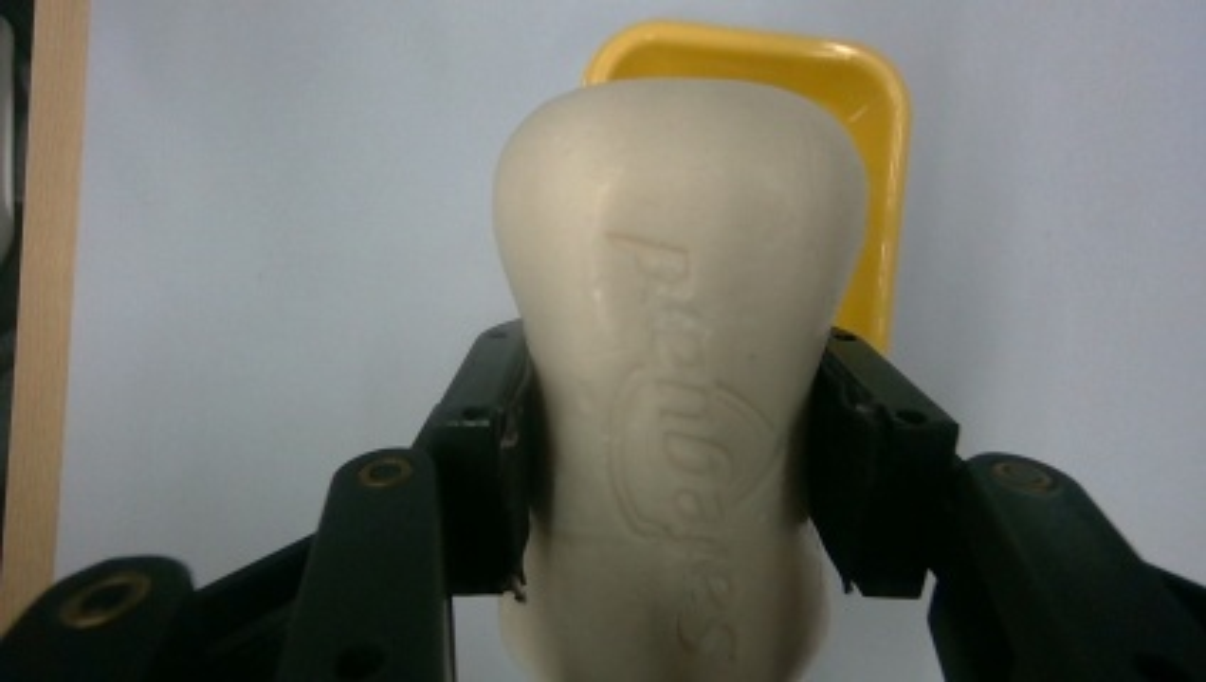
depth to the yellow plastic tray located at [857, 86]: 0.175 m
